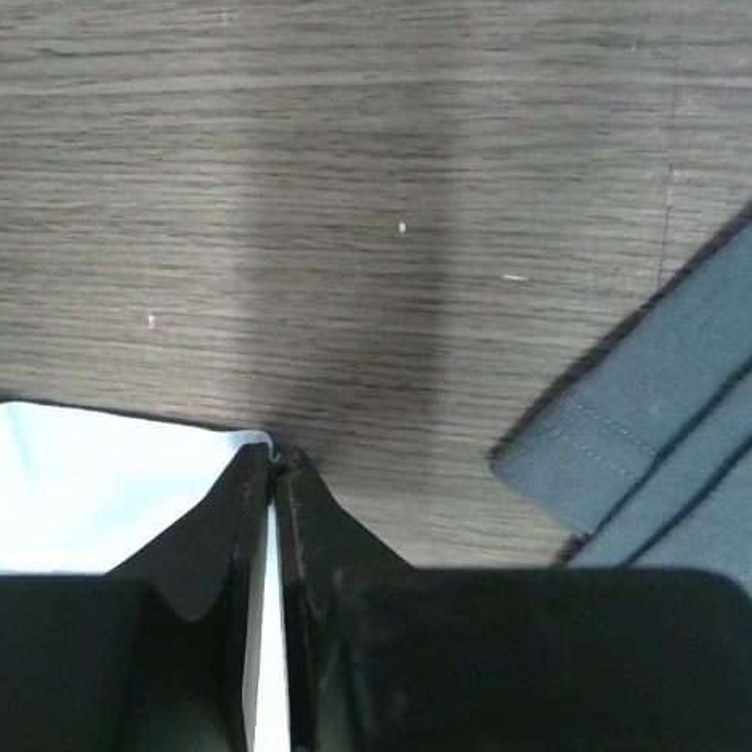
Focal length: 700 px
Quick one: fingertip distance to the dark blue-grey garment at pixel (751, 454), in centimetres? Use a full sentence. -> The distance from the fingertips to the dark blue-grey garment at pixel (751, 454) is 8.9 centimeters.
